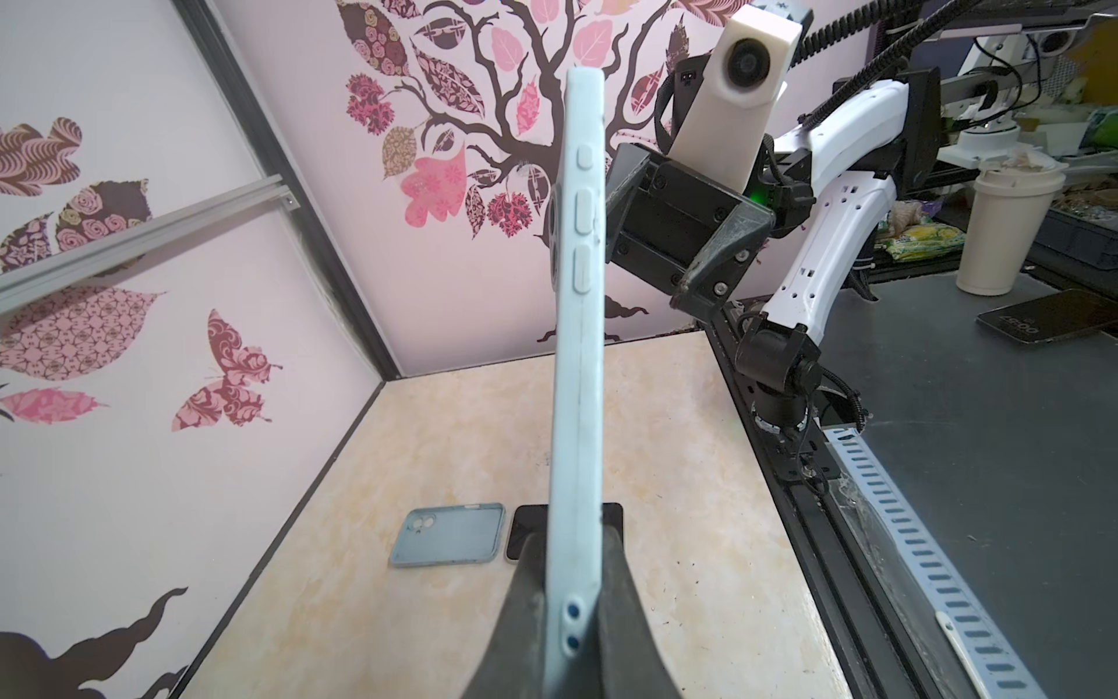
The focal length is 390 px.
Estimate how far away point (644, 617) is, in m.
0.067
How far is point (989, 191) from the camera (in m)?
0.593
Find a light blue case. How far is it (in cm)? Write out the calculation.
Position in the image: (444, 535)
Opposite edges: (445, 507), (448, 564)
Size in pixels = √((448 - 445)² + (564 - 507)²) = 57 px
Actual size ≈ 7.7 cm
Distance = focal length × actual size / size in pixels = 390 × 7.7 / 57 = 52.7 cm
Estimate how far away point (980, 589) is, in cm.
35.5
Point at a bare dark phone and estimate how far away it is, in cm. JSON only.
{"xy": [530, 520], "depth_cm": 51.7}
